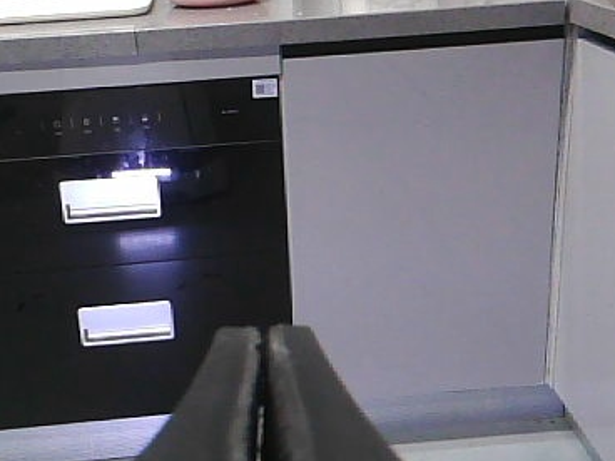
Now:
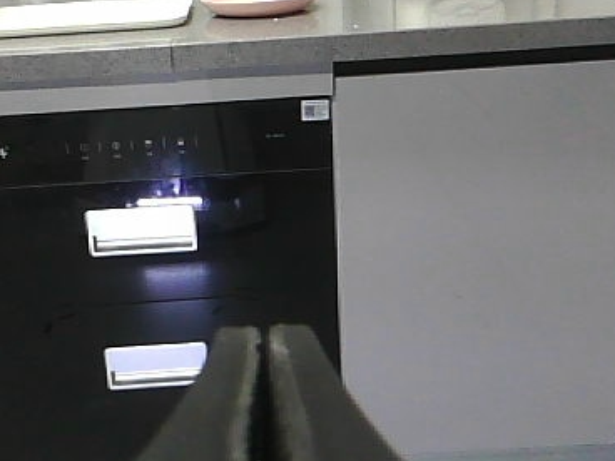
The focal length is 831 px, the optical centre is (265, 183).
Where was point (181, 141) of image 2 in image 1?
[145, 117]
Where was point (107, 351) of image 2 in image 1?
[80, 311]
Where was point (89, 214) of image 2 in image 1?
[63, 185]
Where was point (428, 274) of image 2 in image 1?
[369, 236]
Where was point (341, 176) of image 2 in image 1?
[290, 148]
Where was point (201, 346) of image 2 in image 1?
[166, 304]
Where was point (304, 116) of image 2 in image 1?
[256, 93]
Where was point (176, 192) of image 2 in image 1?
[141, 164]
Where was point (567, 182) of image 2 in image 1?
[488, 151]
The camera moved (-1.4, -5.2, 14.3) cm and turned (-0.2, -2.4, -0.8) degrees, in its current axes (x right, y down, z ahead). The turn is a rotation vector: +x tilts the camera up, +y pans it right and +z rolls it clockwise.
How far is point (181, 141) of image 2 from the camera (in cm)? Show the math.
Match in image 1: (145, 117)
Lens distortion: small
Without the rotation = (145, 117) rotated by (0.2, 2.4, 0.8) degrees = (181, 113)
Disparity in y = 113 - 141 = -28 px
Pixels from centre = 113 - 183 = -70 px
Depth = (focal length × move down - pixels from centre × move ahead) / disparity = (831 × (-5.2) - (-70) × 14.3) / (-28) = (-4321.2 - (-1001)) / (-28) = -3320.2 / (-28) = 118.6 cm
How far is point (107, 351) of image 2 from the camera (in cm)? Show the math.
Match in image 1: (80, 311)
Lens distortion: small
Without the rotation = (80, 311) rotated by (0.2, 2.4, 0.8) degrees = (115, 305)
Disparity in y = 305 - 351 = -46 px
Pixels from centre = 305 - 183 = 122 px
Depth = (focal length × move down - pixels from centre × move ahead) / disparity = (831 × (-5.2) - 122 × 14.3) / (-46) = (-4321.2 - 1744.6) / (-46) = -6065.8 / (-46) = 131.9 cm
